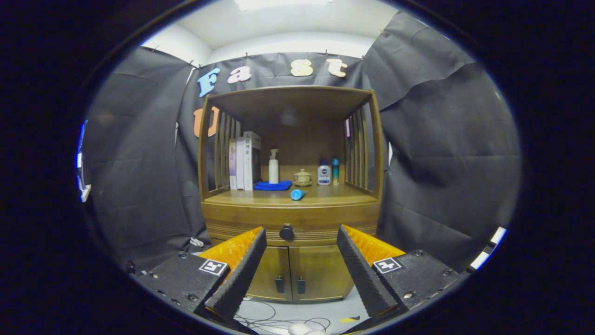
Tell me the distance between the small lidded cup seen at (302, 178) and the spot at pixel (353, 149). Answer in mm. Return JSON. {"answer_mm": 266}
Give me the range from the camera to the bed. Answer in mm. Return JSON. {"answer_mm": null}
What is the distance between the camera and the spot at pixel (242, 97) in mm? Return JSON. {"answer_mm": 406}
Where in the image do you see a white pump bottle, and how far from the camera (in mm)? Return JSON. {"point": [273, 168], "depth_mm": 689}
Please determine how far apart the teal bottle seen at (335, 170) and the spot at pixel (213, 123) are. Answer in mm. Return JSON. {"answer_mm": 965}
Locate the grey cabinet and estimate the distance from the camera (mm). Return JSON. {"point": null, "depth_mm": null}
